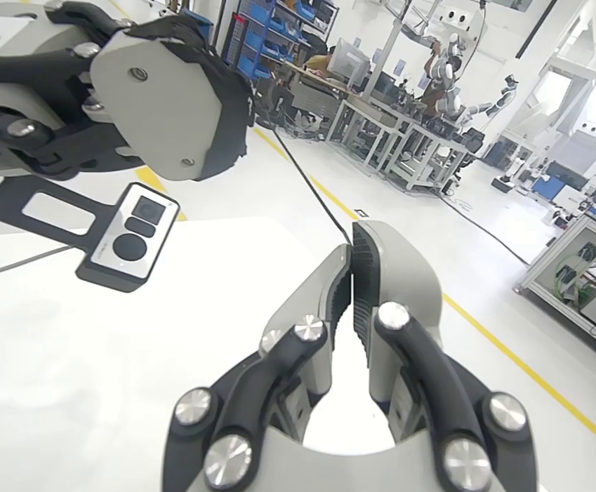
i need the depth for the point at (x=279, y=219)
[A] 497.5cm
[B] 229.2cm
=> B
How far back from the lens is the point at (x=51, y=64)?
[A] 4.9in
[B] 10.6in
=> A
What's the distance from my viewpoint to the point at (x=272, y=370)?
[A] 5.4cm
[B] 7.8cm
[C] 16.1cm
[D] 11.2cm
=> B
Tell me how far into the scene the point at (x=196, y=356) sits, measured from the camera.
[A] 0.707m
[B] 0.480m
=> B
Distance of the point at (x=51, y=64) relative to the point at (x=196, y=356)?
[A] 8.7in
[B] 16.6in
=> B
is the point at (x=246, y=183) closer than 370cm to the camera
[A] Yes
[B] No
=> A
